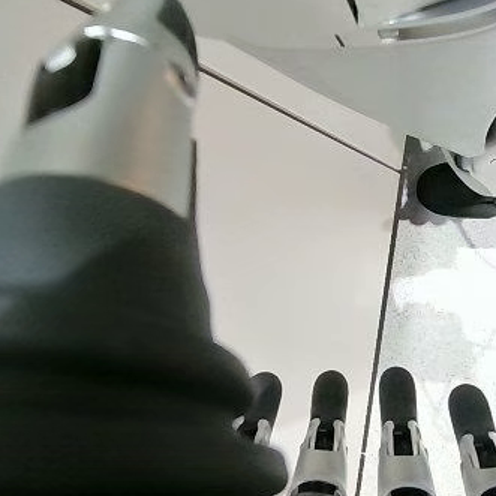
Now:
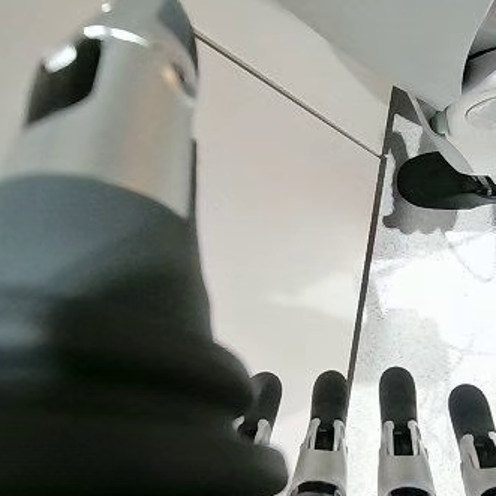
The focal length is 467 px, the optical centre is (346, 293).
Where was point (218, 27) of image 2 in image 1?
[253, 74]
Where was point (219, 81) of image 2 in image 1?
[255, 122]
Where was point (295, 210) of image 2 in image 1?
[321, 229]
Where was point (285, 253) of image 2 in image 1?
[312, 270]
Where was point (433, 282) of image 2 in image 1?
[452, 289]
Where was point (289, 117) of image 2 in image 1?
[316, 144]
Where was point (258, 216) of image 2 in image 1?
[288, 238]
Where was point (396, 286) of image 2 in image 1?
[416, 294]
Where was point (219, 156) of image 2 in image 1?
[254, 188]
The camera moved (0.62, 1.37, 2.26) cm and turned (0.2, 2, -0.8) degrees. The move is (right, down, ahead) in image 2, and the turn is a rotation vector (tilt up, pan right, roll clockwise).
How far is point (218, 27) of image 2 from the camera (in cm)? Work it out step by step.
Match in image 1: (253, 74)
Lens distortion: too large to triangulate
Depth by eye: about 26.3 cm
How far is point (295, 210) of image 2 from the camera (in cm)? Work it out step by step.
Match in image 1: (321, 229)
Lens distortion: small
With the camera's turn undone = (321, 229) rotated by (-0.2, -2, 0.8) degrees = (306, 230)
Shift in y = 230 - 210 = 20 px
Pixels from centre = 230 - 293 = -63 px
Depth = (focal length * move down - pixels from centre * move ahead) / shift = (467 * 1.37 - (-63) * 2.26) / 20 = (639.79 - (-142.38)) / 20 = 782.17 / 20 = 39.1 cm
